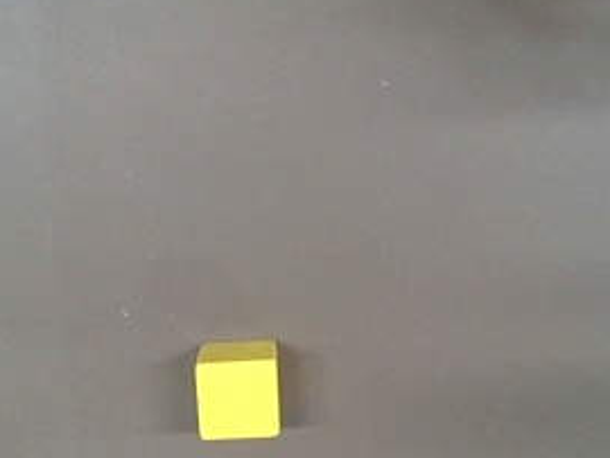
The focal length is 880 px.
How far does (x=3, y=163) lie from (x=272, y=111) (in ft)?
0.577

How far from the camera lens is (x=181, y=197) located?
55.9cm

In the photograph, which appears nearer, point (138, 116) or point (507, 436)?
point (138, 116)

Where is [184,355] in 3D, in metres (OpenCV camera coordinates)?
(-0.080, 0.084, 0.574)

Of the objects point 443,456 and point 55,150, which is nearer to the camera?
point 55,150

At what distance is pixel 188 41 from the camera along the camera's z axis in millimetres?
546

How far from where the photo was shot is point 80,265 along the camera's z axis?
56.4 cm

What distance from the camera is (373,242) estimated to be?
1.859 feet

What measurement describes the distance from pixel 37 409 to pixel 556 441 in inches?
13.70

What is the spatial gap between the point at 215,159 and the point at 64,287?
13.1 cm

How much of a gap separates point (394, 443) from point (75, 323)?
0.226 meters

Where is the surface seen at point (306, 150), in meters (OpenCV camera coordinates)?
(0.000, -0.050, 0.557)

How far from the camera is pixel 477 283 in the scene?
1.877ft

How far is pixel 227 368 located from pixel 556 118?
258 millimetres

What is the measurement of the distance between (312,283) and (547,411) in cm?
17.8

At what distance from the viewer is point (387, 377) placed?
0.579 m

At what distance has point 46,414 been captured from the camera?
57.7 cm

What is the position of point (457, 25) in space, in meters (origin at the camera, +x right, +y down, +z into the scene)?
(0.094, -0.126, 0.549)

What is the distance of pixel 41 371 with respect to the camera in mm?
573

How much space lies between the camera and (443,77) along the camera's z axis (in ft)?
1.815
